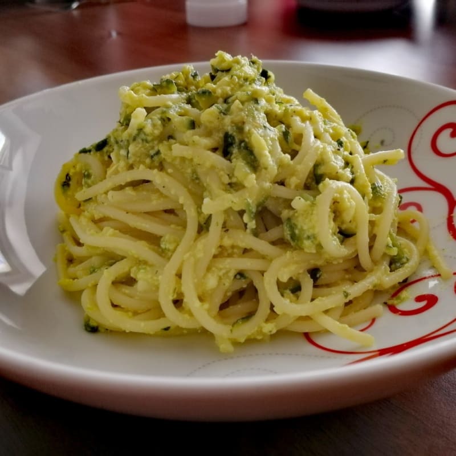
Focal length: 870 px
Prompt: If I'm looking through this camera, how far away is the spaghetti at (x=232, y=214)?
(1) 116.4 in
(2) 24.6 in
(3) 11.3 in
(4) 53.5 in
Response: 3

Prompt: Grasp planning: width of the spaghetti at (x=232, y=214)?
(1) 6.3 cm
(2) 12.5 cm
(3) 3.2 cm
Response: 2

